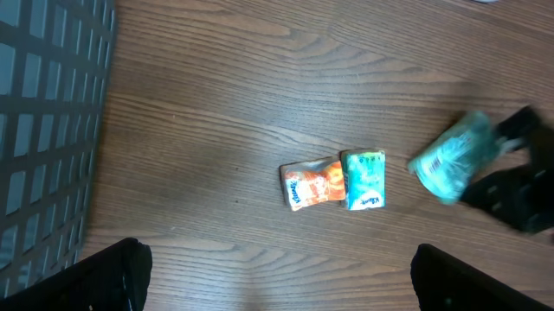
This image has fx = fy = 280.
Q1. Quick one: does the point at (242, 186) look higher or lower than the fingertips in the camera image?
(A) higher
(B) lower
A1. A

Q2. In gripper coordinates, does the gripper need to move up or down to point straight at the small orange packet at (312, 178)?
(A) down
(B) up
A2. A

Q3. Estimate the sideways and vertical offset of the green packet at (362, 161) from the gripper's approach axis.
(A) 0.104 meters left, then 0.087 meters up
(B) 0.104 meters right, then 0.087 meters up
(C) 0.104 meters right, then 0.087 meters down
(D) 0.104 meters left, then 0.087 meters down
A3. C

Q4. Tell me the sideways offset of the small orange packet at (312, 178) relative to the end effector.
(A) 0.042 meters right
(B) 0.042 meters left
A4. A

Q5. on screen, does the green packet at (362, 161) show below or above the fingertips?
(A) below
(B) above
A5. B

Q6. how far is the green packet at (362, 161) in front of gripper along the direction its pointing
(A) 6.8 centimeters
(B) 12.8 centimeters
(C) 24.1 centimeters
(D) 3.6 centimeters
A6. C

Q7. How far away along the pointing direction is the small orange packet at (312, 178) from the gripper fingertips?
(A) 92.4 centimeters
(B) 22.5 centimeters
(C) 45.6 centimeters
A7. B

